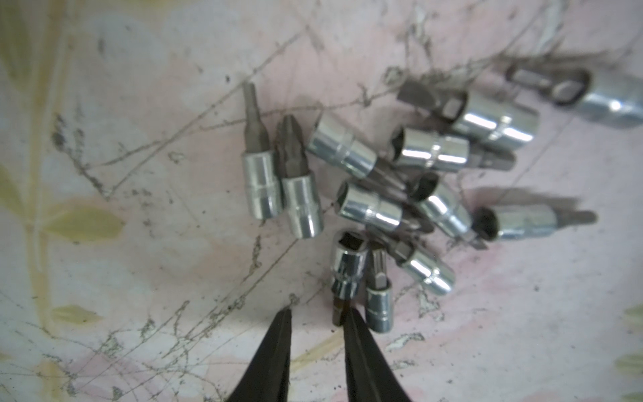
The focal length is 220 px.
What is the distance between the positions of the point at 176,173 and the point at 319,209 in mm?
46

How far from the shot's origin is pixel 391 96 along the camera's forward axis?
61 mm

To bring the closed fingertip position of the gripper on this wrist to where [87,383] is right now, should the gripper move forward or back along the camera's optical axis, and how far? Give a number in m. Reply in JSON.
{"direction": "forward", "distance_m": 0.023}

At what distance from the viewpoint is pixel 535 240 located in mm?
78

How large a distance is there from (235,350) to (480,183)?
119 millimetres

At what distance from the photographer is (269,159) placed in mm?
61

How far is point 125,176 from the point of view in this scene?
2.83 inches

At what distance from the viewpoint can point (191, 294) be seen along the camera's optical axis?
0.09m

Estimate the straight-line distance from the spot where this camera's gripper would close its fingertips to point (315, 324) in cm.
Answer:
0.2

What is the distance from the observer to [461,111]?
0.180ft

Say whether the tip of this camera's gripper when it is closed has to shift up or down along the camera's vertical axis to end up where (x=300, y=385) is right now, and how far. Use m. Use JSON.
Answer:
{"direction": "down", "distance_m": 0.040}

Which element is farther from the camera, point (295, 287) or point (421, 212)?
point (295, 287)

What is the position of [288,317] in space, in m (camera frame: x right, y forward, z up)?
(-0.012, 0.092, -0.046)

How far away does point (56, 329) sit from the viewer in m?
0.10

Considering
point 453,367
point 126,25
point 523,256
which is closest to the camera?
point 126,25

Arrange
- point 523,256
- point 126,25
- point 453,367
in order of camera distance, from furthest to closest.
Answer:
point 453,367, point 523,256, point 126,25

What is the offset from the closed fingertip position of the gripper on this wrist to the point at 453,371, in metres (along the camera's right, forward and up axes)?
(0.065, 0.013, -0.028)

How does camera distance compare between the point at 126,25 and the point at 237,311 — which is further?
the point at 237,311

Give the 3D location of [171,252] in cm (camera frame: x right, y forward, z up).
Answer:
(-5.4, 8.3, -1.9)

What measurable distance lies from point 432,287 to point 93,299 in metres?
0.13

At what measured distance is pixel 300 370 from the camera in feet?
0.36

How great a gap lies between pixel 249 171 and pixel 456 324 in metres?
0.10

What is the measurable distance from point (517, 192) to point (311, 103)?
0.229 ft

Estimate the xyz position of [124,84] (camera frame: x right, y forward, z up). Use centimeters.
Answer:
(-5.3, 6.1, 2.8)

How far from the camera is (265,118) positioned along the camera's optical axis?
64 millimetres

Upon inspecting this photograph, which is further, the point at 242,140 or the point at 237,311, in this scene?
the point at 237,311

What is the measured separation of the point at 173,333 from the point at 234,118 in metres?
0.10
